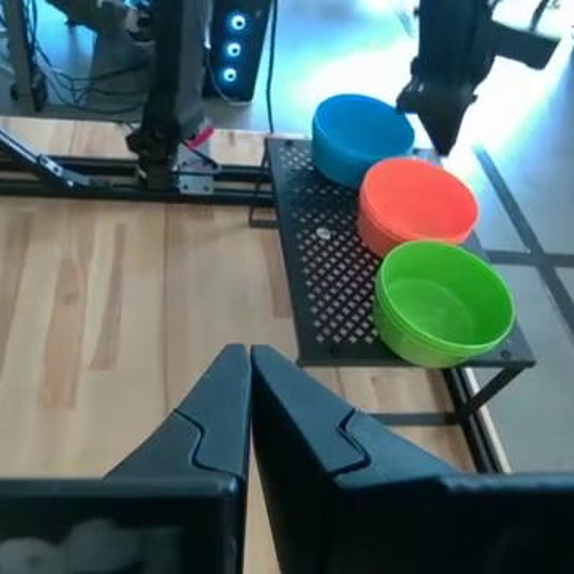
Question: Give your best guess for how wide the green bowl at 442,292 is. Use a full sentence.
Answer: The width across the green bowl at 442,292 works out to 0.121 metres.

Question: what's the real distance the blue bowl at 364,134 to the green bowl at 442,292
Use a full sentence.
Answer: The blue bowl at 364,134 and the green bowl at 442,292 are 0.231 metres apart.

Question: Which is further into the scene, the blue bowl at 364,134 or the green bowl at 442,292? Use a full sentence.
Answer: Between the green bowl at 442,292 and the blue bowl at 364,134, the one that lies farther from the camera is the blue bowl.

